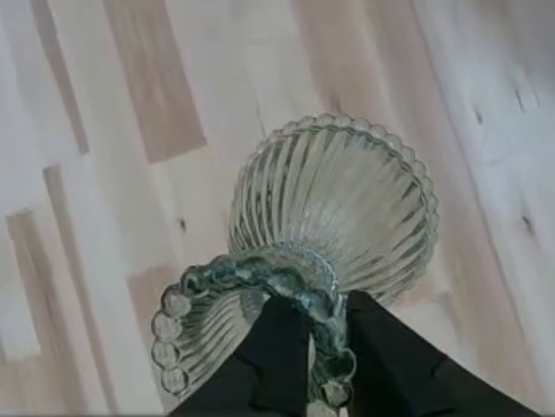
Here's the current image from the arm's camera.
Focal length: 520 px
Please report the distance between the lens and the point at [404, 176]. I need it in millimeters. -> 143
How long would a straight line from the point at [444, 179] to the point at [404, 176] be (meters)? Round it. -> 0.21
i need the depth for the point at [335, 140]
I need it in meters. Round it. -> 0.14
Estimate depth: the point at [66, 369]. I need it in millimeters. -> 396
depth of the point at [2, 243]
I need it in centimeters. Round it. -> 41
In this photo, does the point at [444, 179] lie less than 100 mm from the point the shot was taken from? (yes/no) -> no
